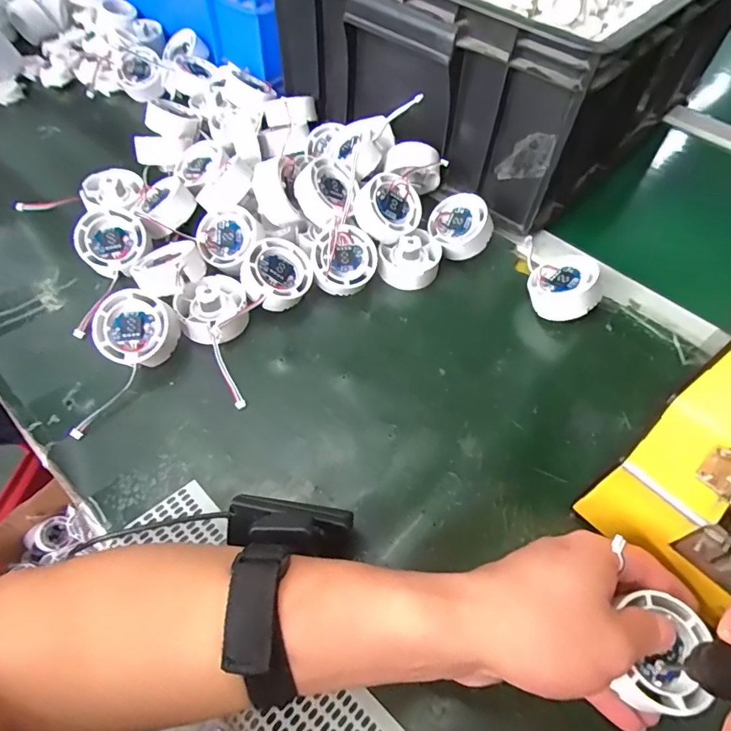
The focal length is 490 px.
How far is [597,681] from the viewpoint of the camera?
20.6cm

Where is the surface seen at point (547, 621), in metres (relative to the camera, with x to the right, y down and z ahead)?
(0.077, 0.109, 0.210)

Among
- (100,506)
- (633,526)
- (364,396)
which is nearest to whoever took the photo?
(633,526)

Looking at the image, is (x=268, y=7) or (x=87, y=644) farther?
(x=268, y=7)

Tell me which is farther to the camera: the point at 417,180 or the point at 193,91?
the point at 193,91

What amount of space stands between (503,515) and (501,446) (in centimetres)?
4.8

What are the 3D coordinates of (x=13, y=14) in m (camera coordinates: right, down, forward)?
(-0.461, -0.459, 0.646)

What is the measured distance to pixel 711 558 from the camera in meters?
0.250

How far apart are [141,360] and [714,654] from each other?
14.25 inches

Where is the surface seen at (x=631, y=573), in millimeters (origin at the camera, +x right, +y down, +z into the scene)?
(139, 108, 258)

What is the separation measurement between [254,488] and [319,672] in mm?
131

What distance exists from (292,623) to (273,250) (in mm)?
279

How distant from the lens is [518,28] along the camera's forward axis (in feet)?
1.159

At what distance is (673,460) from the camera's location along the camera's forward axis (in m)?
0.260

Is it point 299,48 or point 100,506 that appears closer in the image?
point 100,506

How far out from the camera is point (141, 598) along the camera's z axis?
0.721ft

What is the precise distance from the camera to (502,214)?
47.6cm

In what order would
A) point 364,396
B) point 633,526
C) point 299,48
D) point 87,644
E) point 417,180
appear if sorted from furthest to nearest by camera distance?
point 299,48, point 417,180, point 364,396, point 633,526, point 87,644

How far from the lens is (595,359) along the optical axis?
15.49 inches

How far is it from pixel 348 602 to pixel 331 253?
0.273 metres

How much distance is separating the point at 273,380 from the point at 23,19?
2.161 feet

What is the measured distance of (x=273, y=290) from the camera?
15.25 inches

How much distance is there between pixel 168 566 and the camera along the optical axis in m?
0.236
